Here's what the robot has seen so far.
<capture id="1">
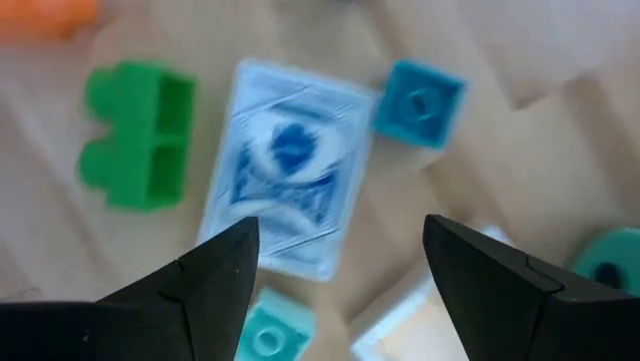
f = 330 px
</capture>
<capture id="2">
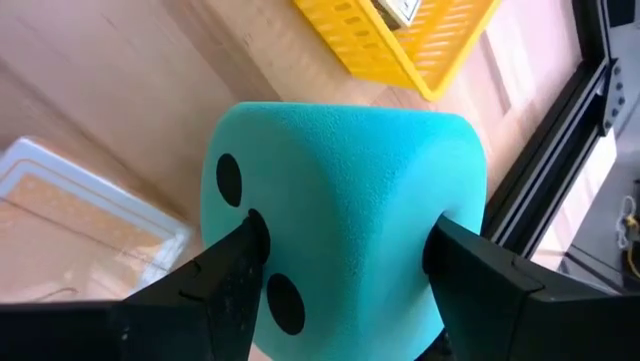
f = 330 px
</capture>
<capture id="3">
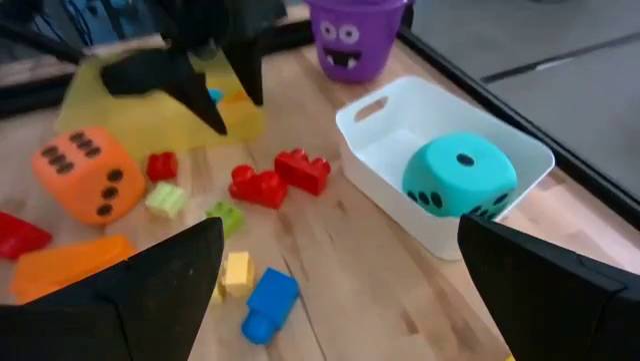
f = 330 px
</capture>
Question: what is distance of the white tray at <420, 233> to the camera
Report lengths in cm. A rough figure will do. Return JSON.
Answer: {"answer_cm": 33}

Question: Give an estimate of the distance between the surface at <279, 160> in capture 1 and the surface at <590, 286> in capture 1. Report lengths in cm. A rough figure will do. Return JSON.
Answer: {"answer_cm": 12}

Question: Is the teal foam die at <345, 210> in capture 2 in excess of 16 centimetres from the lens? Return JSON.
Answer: {"answer": false}

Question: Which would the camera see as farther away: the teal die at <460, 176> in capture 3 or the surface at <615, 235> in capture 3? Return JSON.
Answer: {"answer": "surface at <615, 235> in capture 3"}

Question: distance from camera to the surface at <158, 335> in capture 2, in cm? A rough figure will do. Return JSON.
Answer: {"answer_cm": 4}

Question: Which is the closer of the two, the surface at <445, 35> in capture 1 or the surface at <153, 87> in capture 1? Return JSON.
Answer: {"answer": "surface at <153, 87> in capture 1"}

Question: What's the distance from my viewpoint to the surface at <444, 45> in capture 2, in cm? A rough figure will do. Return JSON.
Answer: {"answer_cm": 17}

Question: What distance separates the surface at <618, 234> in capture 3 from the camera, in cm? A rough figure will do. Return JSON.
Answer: {"answer_cm": 35}

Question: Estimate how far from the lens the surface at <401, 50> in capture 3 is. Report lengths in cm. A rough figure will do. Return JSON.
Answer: {"answer_cm": 62}

